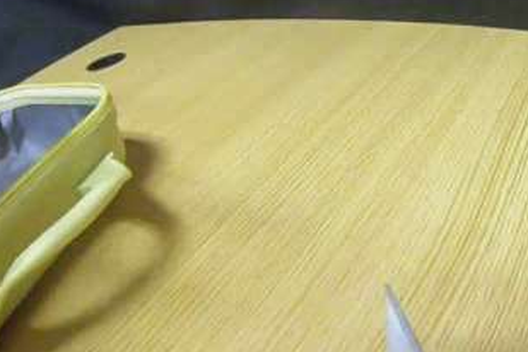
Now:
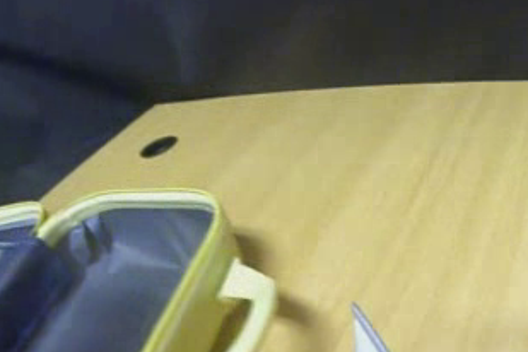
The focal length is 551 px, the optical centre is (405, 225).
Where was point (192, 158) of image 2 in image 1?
[130, 72]
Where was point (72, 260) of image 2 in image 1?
out of view
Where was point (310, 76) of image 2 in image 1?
[265, 5]
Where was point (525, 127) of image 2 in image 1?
[467, 66]
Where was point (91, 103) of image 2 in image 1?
[61, 21]
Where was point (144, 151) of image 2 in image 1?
[91, 65]
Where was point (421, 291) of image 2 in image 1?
[295, 210]
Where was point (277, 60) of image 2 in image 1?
out of view
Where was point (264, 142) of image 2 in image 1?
[201, 64]
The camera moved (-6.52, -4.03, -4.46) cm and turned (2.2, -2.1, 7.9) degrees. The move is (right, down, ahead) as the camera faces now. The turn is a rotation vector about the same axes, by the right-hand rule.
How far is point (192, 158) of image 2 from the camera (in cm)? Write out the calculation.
In image 1: (130, 72)
Lens distortion: too large to triangulate
Estimated depth ~ 63.1 cm
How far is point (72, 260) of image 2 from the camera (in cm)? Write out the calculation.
In image 1: out of view, so can't triangulate
Estimated depth ~ 45.0 cm
